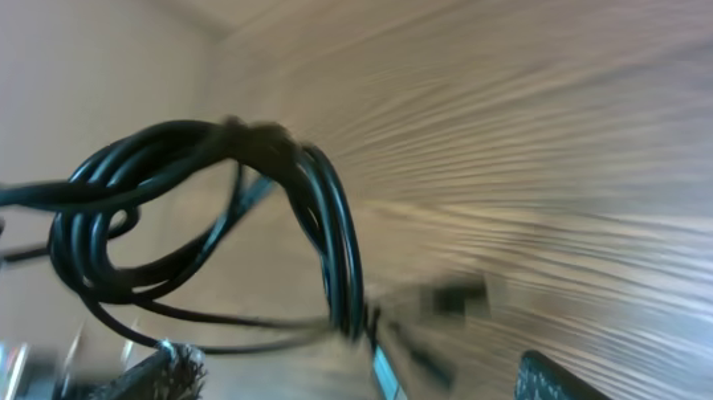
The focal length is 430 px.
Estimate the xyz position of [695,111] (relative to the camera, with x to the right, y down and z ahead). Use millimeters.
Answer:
(199, -52, 249)

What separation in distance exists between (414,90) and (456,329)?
0.802 ft

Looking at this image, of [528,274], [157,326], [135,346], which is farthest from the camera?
[135,346]

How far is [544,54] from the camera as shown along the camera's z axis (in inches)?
13.37

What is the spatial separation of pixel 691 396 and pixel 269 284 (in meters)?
0.449

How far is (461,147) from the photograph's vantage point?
377 millimetres

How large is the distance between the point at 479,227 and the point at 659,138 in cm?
13.3

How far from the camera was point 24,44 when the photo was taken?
83.2cm

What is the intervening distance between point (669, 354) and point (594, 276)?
57mm

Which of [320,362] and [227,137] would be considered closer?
[227,137]

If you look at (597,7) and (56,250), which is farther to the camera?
(597,7)

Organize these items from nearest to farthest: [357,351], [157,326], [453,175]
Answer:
1. [453,175]
2. [357,351]
3. [157,326]

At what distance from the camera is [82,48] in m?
0.886

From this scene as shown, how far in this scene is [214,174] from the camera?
0.825m

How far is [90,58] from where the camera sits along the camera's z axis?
895 mm

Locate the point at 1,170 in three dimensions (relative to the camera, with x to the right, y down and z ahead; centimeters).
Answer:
(-67.2, -5.6, 81.7)

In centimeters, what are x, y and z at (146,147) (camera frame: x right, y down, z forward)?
(-6.4, -1.6, 13.2)

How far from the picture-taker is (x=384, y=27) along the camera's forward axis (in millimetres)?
521

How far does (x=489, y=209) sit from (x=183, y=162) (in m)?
0.259

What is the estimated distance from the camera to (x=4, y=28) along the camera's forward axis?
0.814 meters

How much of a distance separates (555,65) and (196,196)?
2.370 ft

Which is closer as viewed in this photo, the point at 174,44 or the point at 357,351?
the point at 357,351

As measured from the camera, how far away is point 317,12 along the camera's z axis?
676 mm
